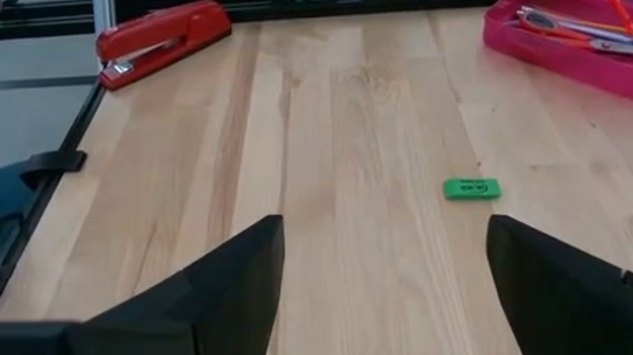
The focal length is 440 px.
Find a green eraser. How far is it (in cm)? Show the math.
Location: (459, 188)
Edge pixels: (444, 189), (500, 189)
Size in pixels = 500 − 444 = 56 px
Physical size ≈ 5.0 cm
Distance = focal length × physical size ÷ size in pixels = 440 × 5.0 ÷ 56 = 39.3 cm
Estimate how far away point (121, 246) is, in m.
0.384
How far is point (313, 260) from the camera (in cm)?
36.6
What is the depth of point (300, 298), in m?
0.343
